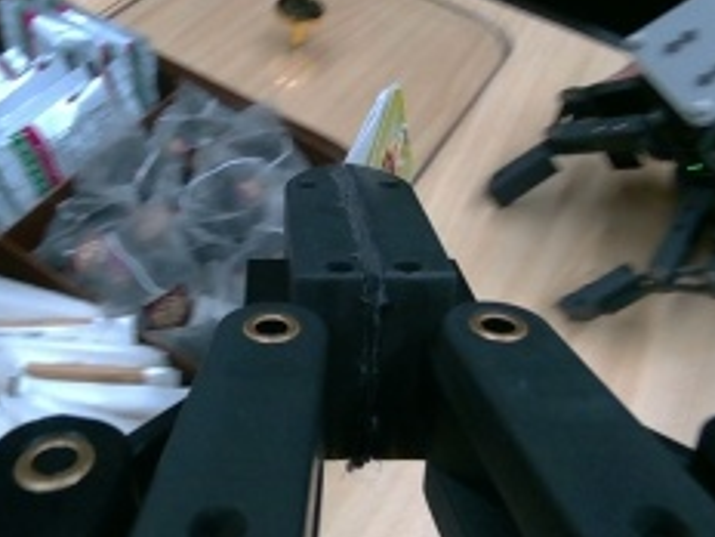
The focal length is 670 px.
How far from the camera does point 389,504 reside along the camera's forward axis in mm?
281

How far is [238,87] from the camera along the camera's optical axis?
41.8 centimetres

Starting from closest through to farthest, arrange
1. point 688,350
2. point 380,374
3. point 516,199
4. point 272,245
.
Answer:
point 380,374, point 272,245, point 688,350, point 516,199

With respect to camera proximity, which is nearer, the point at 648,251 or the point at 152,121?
the point at 152,121

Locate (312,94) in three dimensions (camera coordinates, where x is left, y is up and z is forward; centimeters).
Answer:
(2.9, 11.2, 42.4)

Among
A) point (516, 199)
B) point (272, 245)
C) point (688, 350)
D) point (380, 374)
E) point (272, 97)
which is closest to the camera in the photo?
point (380, 374)

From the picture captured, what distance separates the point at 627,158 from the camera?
0.374 m

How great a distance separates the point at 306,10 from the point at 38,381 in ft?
0.960

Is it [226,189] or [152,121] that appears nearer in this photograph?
[226,189]

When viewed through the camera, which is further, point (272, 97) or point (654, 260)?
point (272, 97)

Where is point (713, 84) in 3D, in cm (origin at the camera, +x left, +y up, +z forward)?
(-14.0, 7.3, 27.3)

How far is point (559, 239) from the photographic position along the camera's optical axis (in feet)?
1.260

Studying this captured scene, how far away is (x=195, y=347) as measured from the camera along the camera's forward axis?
0.245 metres

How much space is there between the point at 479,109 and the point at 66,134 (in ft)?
0.861

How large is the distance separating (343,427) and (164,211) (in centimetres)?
19.5

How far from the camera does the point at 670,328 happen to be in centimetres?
35.8

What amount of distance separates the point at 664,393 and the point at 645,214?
0.118 metres

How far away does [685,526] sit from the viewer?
54mm

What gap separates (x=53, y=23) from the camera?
12.57 inches

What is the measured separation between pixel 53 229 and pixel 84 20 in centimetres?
11.6

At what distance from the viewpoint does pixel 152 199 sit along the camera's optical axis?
0.285 m

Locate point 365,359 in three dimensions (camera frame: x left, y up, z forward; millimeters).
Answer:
(-1, -12, 90)

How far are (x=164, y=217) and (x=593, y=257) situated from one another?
23.8 cm
